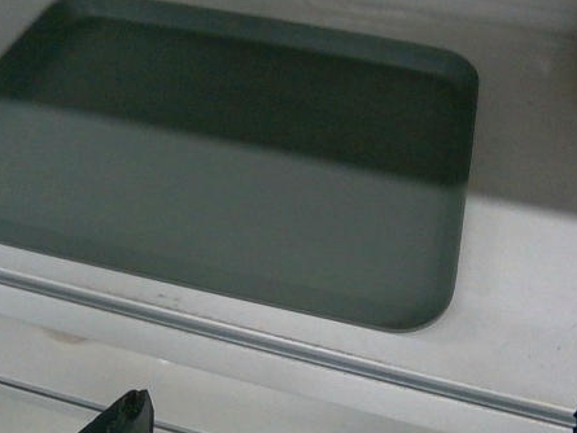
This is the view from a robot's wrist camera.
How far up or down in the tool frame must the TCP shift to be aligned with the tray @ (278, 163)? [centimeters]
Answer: Shift 3.1 cm down.
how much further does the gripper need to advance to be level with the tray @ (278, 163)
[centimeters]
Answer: About 25.9 cm.
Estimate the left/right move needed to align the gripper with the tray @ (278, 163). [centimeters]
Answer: 3.6 cm to the left, approximately.
